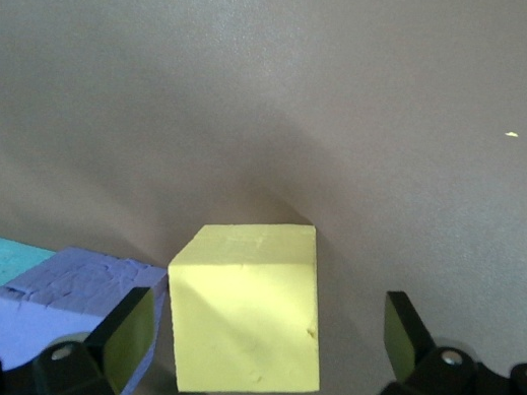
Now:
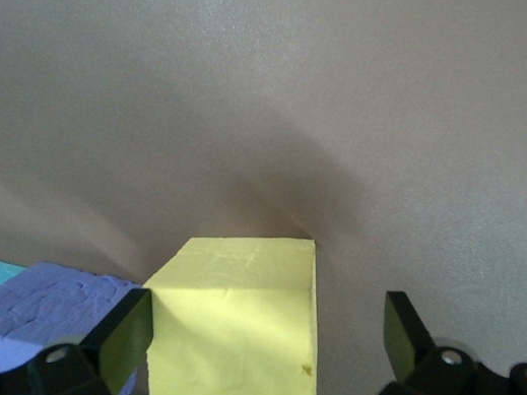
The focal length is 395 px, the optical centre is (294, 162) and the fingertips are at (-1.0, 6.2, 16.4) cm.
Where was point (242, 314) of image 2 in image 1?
[256, 286]
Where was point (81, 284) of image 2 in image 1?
[107, 266]
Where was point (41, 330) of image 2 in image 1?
[76, 302]
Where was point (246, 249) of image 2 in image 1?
[254, 233]
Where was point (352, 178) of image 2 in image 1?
[349, 171]
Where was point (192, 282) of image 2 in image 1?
[211, 260]
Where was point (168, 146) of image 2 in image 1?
[184, 143]
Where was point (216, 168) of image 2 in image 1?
[227, 162]
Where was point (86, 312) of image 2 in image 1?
[114, 288]
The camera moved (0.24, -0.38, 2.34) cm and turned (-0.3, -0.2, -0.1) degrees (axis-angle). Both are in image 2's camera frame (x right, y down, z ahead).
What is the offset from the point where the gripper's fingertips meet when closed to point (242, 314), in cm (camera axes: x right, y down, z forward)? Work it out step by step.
Match in image 1: (256, 286)
Lens distortion: small
Corrected for the turn = (256, 286) rotated by (0.3, 0.2, 0.1) degrees = (257, 284)
Disparity in y = 284 - 314 = -30 px
Pixels from centre = 284 - 162 = 122 px
Depth = (focal length · move down - pixels from centre · move ahead) / disparity = (395 · (-0.38) - 122 · 2.34) / (-30) = (-150.1 - 285.48) / (-30) = -435.58 / (-30) = 14.5 cm
Right of the camera = (x - centre x) · depth / focal length = (242 - 294) · 14.5 / 395 = -1.9 cm
Down from the camera = (y - centre y) · depth / focal length = (314 - 162) · 14.5 / 395 = 5.6 cm
Offset = (right, down, depth) - fingertips = (-1.9, 5.6, 14.5) - (-1.0, 6.2, 16.4) = (-0.9, -0.6, -1.9) cm
Between the fingers? yes
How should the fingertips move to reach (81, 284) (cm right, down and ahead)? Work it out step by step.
Match in image 1: (107, 266)
Lens distortion: small
Corrected for the turn = (107, 266) rotated by (0.3, 0.2, 0.1) degrees = (109, 263)
Disparity in x = 109 - 81 = 28 px
Pixels from centre = 109 - 294 = -185 px
Depth = (focal length · move right - pixels from centre · move ahead) / disparity = (395 · 0.24 - (-185) · 2.34) / 28 = (94.8 - (-432.9)) / 28 = 527.7 / 28 = 18.8 cm
Right of the camera = (x - centre x) · depth / focal length = (81 - 294) · 18.8 / 395 = -10.1 cm
Down from the camera = (y - centre y) · depth / focal length = (284 - 162) · 18.8 / 395 = 5.8 cm
Offset = (right, down, depth) - fingertips = (-10.1, 5.8, 18.8) - (-1.0, 6.2, 16.4) = (-9.1, -0.4, 2.4) cm
Between the fingers? no
